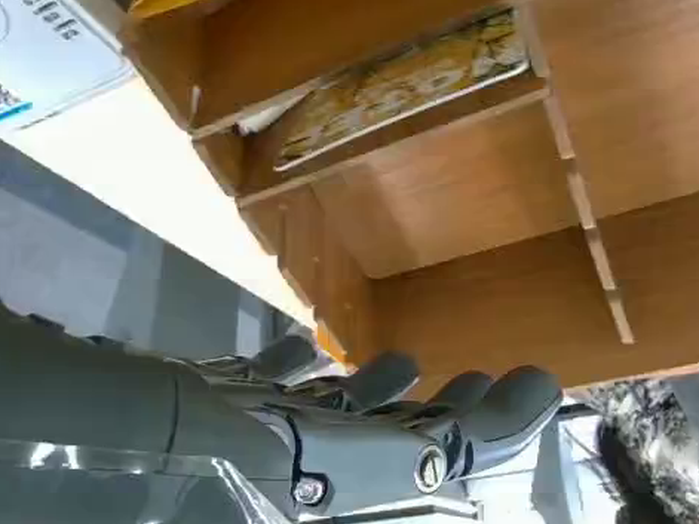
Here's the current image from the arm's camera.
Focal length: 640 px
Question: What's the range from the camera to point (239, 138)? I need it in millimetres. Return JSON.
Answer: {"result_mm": 201}

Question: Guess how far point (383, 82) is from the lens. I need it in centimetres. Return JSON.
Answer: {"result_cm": 14.3}

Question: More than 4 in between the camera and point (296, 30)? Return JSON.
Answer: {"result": true}

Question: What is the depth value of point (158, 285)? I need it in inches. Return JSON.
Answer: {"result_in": 44.9}

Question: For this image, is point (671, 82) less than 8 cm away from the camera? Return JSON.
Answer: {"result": false}

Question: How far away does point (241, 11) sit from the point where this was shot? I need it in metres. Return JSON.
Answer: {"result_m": 0.195}

